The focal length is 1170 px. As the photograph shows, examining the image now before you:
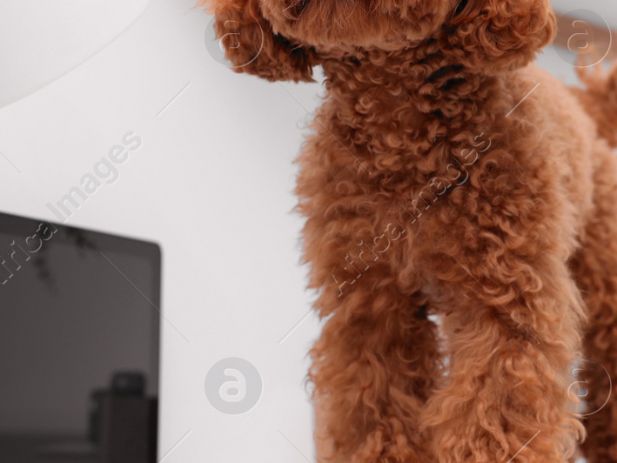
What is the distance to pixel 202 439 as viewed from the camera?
1.50 metres

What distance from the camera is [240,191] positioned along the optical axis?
5.22 ft

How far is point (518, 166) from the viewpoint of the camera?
0.98 metres

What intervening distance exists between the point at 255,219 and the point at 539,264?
68 cm

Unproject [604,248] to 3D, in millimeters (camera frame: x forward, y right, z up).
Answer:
(1215, 313, -18)

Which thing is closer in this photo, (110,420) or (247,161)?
(110,420)

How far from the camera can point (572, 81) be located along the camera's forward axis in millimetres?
2139

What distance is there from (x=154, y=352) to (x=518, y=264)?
0.56m

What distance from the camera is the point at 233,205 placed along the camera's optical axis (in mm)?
1579

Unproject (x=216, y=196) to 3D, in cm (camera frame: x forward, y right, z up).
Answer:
(156, -12, 5)

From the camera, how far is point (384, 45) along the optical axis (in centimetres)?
91

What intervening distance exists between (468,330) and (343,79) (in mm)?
240

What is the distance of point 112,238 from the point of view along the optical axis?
134 cm

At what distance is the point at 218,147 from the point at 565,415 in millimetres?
722

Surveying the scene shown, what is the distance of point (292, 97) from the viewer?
5.48 feet

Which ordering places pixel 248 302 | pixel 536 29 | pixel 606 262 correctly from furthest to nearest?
pixel 248 302
pixel 606 262
pixel 536 29

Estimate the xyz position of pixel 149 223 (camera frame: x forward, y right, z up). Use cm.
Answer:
(147, -20, 1)

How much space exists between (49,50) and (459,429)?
0.45m

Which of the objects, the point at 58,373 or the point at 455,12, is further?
the point at 58,373

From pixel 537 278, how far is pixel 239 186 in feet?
2.25

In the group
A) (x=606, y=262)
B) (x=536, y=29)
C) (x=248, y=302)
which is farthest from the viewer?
(x=248, y=302)

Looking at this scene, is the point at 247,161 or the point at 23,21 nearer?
the point at 23,21

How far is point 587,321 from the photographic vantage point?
1172 millimetres
